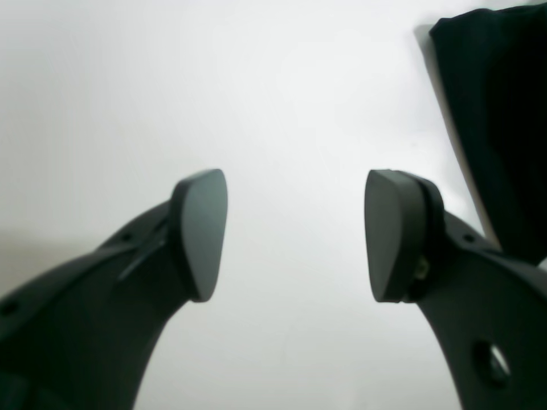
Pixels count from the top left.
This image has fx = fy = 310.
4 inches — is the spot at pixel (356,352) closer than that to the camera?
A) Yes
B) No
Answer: B) No
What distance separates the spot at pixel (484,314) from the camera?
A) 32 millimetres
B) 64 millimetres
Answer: B) 64 millimetres
